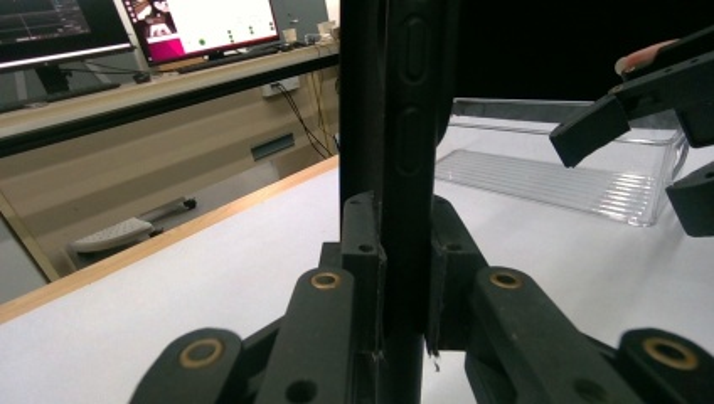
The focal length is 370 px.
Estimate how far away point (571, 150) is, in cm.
20.9
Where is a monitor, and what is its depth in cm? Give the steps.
Position in the image: (184, 29)
Opposite edges: (135, 32), (278, 32)
Apparent span = 278 - 135 = 143 px
Real span: about 61.5 cm
Distance = focal length * real span / apparent span = 370 * 61.5 / 143 = 159.1 cm
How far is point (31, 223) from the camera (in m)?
1.143
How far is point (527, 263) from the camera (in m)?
0.280
